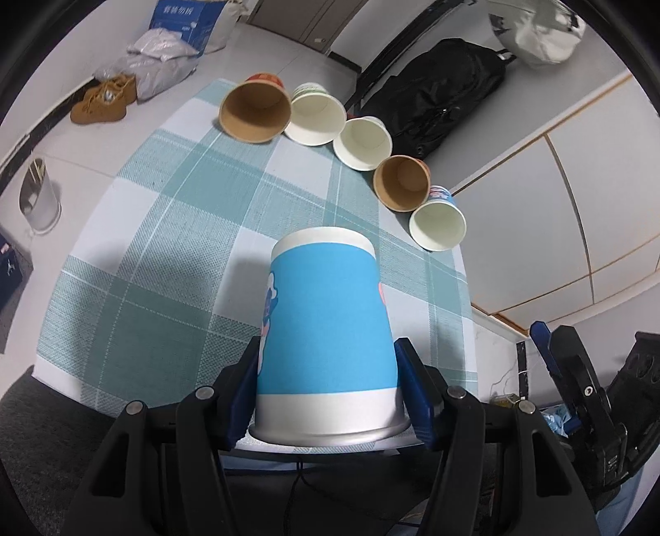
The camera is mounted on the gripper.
the red cup at pixel (256, 109) vs the blue paper cup at pixel (326, 330) nearer camera: the blue paper cup
estimated 3D distance, the blue paper cup at pixel (326, 330) to the red cup at pixel (256, 109): 271 millimetres
estimated width of the blue paper cup at pixel (326, 330): 51 millimetres
